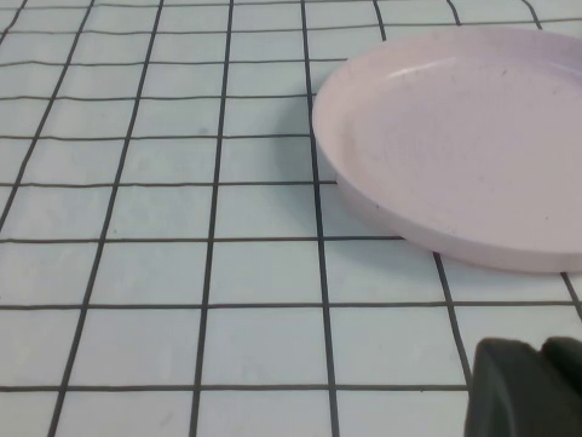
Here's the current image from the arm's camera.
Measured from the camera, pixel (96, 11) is 49.7 centimeters away.
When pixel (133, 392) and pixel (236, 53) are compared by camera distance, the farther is pixel (236, 53).
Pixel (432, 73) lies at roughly 41.9 centimeters from the camera.
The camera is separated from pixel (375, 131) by 38.0 centimeters.
